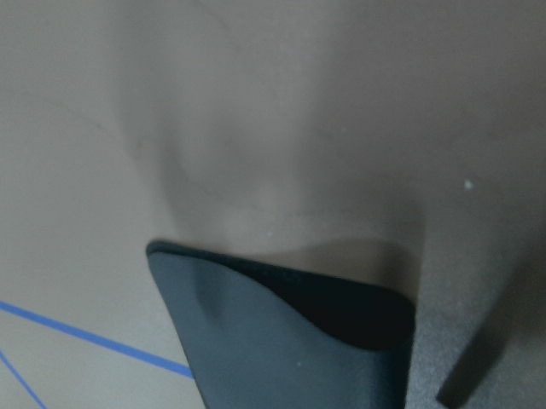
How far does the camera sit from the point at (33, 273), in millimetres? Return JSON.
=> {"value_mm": 202}
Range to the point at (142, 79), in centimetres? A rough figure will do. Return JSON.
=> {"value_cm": 11}
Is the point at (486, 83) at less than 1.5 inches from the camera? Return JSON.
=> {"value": false}
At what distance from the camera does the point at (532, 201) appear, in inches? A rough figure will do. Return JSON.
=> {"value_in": 3}
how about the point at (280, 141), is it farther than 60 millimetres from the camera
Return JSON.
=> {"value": true}
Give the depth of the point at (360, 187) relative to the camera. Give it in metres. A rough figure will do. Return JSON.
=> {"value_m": 0.10}
